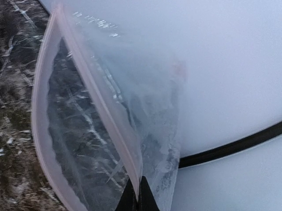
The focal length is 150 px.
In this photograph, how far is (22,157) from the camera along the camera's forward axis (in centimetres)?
23.1

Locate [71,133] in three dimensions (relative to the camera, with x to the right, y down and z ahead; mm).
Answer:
(-155, 67, 331)

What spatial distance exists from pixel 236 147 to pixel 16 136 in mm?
604

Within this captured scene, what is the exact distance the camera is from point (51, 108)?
324 mm

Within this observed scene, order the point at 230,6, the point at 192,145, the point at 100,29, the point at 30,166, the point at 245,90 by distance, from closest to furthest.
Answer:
1. the point at 30,166
2. the point at 230,6
3. the point at 245,90
4. the point at 100,29
5. the point at 192,145

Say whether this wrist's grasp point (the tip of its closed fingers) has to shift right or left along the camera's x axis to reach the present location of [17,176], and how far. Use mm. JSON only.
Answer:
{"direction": "left", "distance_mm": 232}

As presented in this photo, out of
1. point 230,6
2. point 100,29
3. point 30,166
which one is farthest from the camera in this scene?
point 100,29

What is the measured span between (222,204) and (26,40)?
28.33 inches

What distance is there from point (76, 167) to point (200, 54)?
41.0cm

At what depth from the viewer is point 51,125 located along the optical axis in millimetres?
308

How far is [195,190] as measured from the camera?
414 millimetres

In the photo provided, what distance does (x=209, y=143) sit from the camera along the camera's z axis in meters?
0.478

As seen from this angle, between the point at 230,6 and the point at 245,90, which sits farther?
the point at 245,90

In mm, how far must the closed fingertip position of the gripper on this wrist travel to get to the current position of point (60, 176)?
259

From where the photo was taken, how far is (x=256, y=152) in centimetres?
35.1

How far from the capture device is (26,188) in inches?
8.19

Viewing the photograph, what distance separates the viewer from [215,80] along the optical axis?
367mm

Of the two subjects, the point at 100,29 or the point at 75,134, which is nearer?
the point at 75,134

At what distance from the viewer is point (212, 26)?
30.1cm

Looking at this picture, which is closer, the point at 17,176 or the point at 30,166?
the point at 17,176

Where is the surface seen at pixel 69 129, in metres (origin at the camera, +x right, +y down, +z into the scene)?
(-0.161, 0.055, 0.333)

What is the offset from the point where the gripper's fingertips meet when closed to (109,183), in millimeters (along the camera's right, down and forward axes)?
(-69, 144, 247)

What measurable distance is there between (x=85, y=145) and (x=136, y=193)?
0.987 ft

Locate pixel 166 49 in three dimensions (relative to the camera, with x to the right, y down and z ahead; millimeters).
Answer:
(80, -150, 381)

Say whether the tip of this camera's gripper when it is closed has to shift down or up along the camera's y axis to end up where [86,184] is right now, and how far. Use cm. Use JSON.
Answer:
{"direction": "down", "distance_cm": 12.9}

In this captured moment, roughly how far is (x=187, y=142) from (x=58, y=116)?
16.78 inches

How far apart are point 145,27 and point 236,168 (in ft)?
1.619
